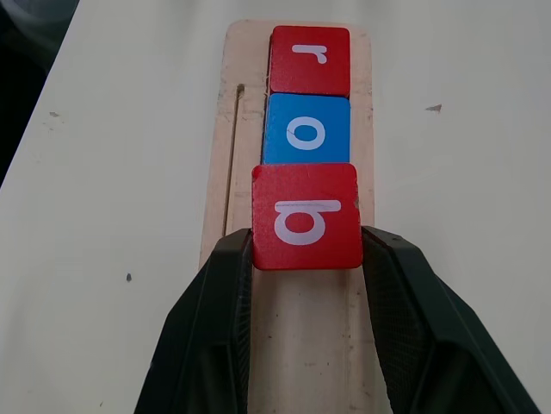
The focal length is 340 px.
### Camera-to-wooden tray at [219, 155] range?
13.6 centimeters.

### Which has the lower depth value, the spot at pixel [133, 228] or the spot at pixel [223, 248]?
The spot at pixel [223, 248].

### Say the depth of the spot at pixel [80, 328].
12.3 centimeters.

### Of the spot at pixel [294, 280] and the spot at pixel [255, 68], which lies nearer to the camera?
The spot at pixel [294, 280].

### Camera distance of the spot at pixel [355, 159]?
13.6 centimeters.

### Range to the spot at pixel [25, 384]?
11.8 centimeters.

